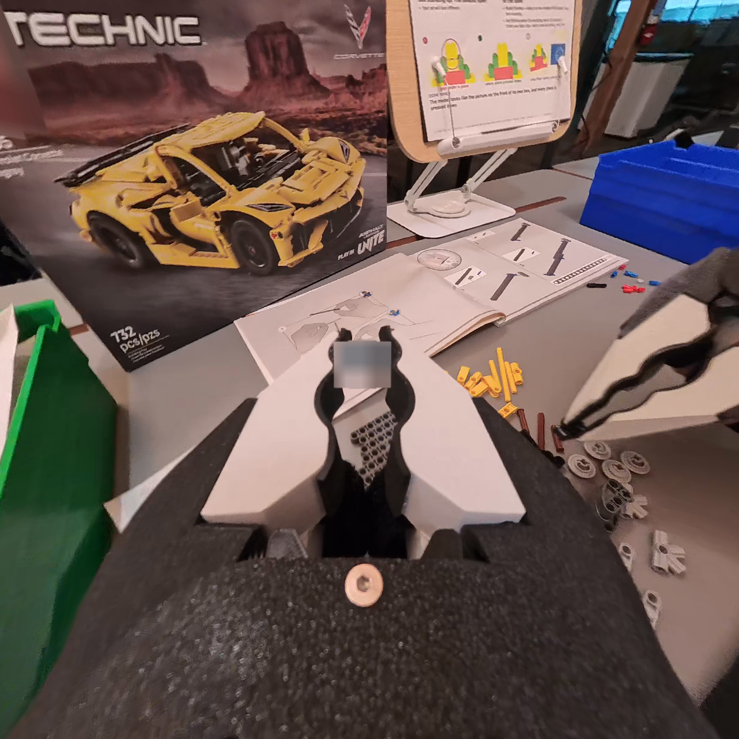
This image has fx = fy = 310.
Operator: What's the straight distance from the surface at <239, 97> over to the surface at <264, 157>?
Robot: Approx. 46 millimeters.
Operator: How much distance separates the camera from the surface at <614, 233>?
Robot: Approx. 514 millimeters.
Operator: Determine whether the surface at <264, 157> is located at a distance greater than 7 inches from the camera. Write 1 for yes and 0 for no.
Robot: 1
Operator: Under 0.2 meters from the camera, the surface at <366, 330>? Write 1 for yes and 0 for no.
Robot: 0
